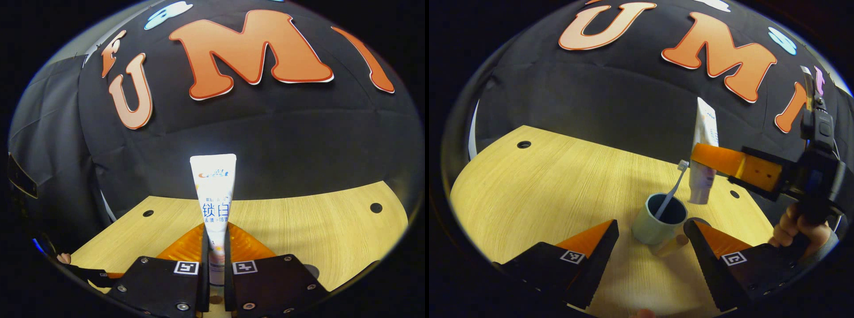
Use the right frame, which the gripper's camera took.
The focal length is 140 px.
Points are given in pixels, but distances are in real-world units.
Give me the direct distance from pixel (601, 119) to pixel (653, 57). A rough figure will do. 29 cm
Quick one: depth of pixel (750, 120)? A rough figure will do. 42 cm
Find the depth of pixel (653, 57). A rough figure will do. 33 cm
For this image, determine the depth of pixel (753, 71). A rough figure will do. 30 cm
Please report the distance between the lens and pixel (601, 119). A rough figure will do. 46 cm
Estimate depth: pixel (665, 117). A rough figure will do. 45 cm
